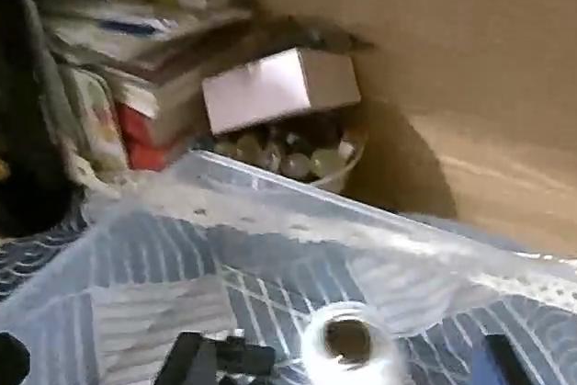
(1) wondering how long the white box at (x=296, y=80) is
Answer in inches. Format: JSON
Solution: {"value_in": 3.7}
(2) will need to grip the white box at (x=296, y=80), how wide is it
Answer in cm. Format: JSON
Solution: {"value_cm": 3.5}
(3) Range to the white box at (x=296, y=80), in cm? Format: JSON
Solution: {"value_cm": 30.3}
